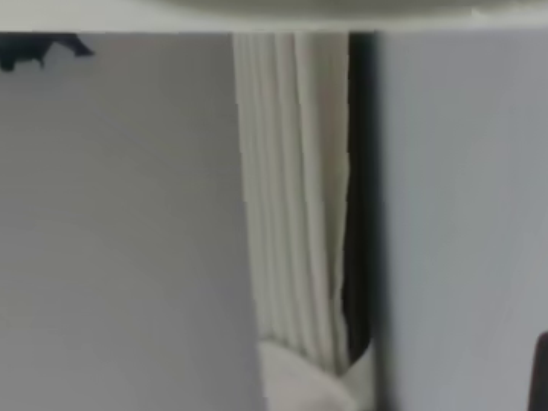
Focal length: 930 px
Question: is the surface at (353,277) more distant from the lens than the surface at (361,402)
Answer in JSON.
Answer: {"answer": true}

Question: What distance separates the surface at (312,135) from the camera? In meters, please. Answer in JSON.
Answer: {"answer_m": 1.27}

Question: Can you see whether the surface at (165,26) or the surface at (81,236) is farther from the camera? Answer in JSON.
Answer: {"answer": "surface at (81,236)"}

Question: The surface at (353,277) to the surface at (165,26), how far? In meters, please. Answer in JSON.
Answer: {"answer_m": 0.76}

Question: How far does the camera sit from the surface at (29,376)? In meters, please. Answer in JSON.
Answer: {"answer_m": 1.61}

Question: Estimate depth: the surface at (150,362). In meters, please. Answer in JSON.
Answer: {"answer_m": 1.63}

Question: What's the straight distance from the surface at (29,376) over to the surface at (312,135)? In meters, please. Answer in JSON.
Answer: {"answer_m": 0.69}

